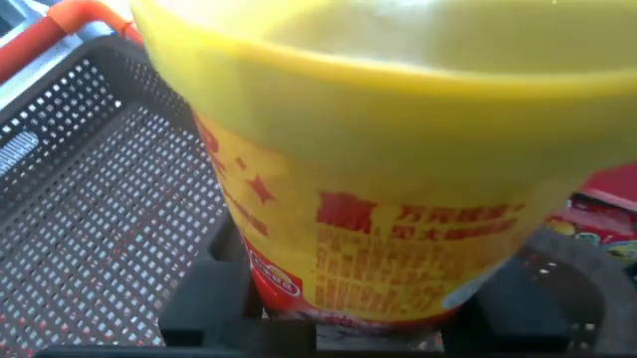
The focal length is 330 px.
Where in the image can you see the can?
(387,208)

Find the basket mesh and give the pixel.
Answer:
(90,219)

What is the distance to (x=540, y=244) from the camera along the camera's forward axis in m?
0.203
